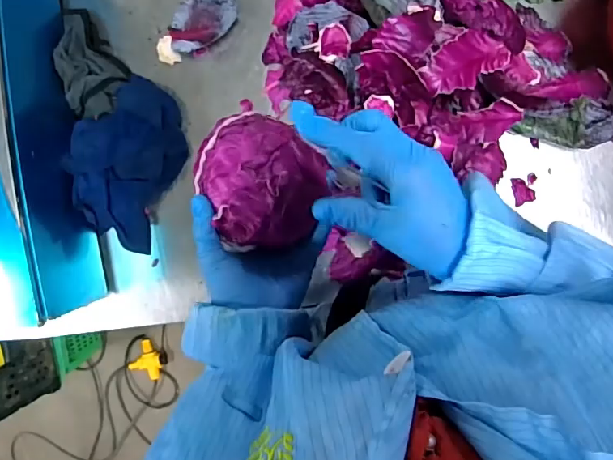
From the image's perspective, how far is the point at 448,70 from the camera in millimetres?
491

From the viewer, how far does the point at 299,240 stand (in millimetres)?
430

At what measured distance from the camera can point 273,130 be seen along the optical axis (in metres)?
0.378

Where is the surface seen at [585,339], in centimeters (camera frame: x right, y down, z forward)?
(15.9, 5.6, 24.2)

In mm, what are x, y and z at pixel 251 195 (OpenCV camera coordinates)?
(-40, -26, 370)

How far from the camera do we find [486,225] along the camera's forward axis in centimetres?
31.7

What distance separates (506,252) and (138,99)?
16.87 inches

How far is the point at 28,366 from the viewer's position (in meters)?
1.055

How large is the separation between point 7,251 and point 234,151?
0.284m

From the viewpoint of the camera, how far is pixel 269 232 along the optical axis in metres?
0.391

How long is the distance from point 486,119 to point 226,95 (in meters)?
0.307

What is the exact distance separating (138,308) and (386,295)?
34.5 centimetres

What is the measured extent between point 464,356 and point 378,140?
0.492ft

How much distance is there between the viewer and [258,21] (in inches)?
22.54

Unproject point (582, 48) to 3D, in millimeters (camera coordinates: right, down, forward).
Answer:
(342, -213, 503)

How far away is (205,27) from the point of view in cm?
57.4

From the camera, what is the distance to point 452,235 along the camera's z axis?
32.3cm
